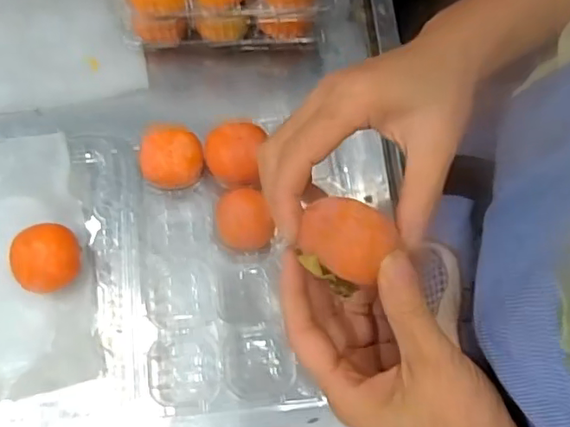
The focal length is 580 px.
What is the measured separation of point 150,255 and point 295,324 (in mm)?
205

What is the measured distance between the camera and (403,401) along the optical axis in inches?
10.28

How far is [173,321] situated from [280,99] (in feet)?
0.709

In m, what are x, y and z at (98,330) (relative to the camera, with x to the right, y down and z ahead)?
(-0.141, 0.089, 0.430)

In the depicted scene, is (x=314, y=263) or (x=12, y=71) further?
(x=12, y=71)

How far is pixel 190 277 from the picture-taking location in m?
0.447

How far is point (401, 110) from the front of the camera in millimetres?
278

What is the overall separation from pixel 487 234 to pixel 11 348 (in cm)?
34.0

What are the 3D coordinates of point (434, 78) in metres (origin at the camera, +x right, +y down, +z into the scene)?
(0.071, -0.065, 0.286)

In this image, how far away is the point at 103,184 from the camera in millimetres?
464

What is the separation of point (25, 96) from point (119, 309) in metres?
0.208

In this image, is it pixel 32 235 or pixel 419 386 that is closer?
pixel 419 386

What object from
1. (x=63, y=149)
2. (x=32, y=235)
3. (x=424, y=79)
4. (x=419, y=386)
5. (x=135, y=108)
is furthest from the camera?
(x=135, y=108)

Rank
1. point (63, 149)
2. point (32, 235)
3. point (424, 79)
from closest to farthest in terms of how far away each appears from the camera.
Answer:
point (424, 79) < point (32, 235) < point (63, 149)

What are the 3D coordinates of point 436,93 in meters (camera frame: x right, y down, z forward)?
(0.071, -0.057, 0.282)

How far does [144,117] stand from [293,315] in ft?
0.962

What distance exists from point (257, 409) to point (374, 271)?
19.4cm

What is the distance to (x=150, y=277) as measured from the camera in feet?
1.466

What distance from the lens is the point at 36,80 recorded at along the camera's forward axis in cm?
48.8

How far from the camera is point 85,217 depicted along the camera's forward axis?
0.458 metres

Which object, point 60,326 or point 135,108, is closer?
point 60,326

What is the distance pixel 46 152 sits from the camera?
0.455 meters

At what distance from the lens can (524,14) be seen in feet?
1.026
